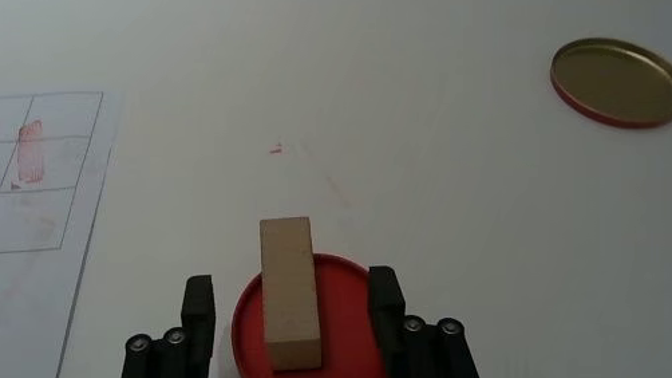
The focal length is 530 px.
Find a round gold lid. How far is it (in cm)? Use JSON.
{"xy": [620, 81], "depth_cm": 28.8}
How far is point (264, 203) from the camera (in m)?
0.26
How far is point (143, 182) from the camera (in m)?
0.27
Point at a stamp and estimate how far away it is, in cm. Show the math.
Location: (291, 291)
Endpoints: (283, 219), (295, 370)
Size in pixels = √((295 - 283)² + (370 - 219)²) = 151 px
Actual size ≈ 5.4 cm
Distance from the camera = focal length · actual size / size in pixels = 530 · 5.4 / 151 = 19.0 cm
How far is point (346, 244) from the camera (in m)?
0.24
